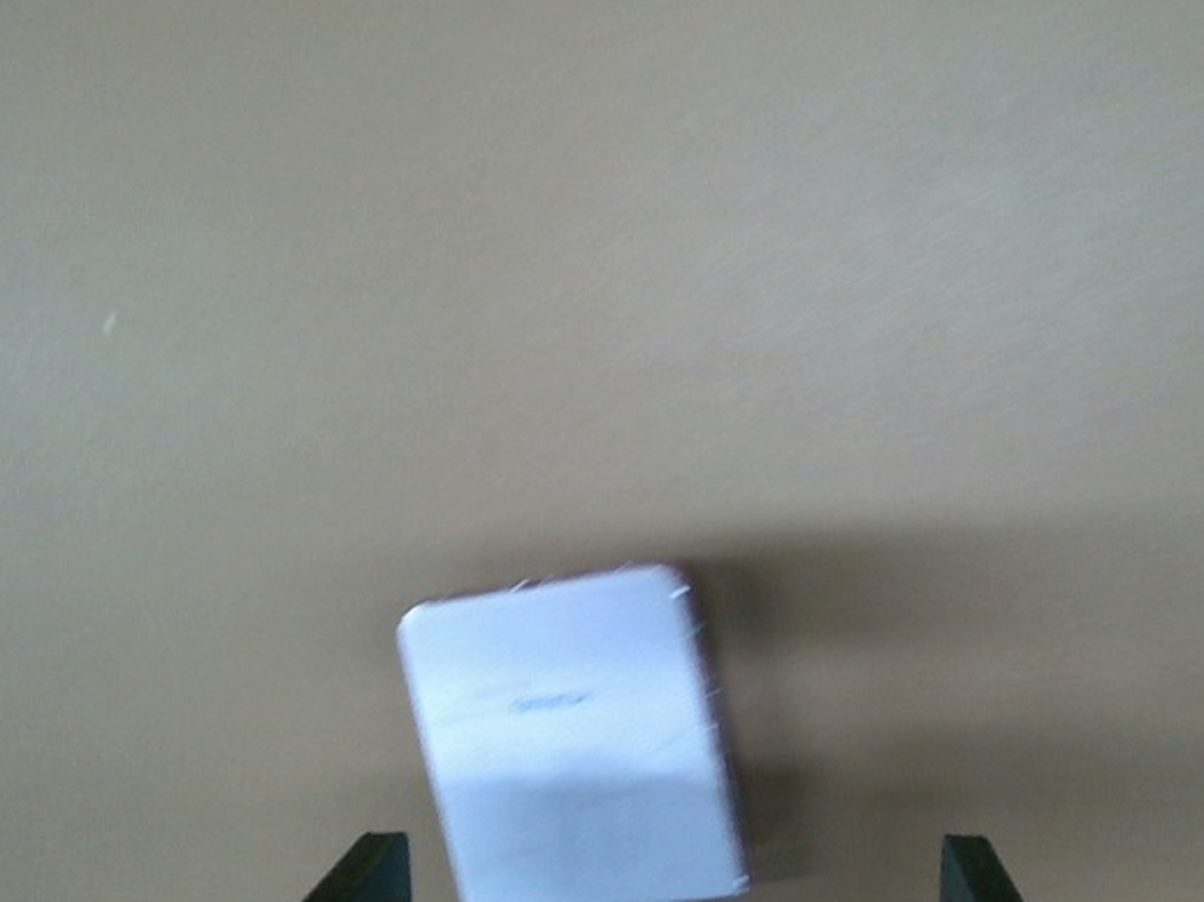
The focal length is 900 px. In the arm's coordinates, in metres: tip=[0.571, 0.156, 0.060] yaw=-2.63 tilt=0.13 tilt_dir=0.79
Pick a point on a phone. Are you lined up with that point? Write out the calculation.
Phone: pixel (576, 736)
Spot straight below the gripper: (717, 748)
Offset right in the picture ≈ -0.035 m
Offset up in the picture ≈ 0.003 m
Picture right, in the arm's axes = (cos(yaw), sin(yaw)) = (cos(-2.63), sin(-2.63)) = (-0.872, -0.490)
Picture up, in the arm's axes = (-sin(yaw), cos(yaw)) = (0.490, -0.872)
Move = offset right · picture right + offset up · picture up = -0.035 · (-0.872, -0.490) + 0.003 · (0.490, -0.872) = (0.032, 0.015) m
New position = tip + move = (0.571, 0.156) + (0.032, 0.015) = (0.603, 0.171) m
Distance to move = √(0.032² + 0.015²) = 0.035 m
Lined up (within 0.02 m)? 0.035 ≥ 0.02, so no
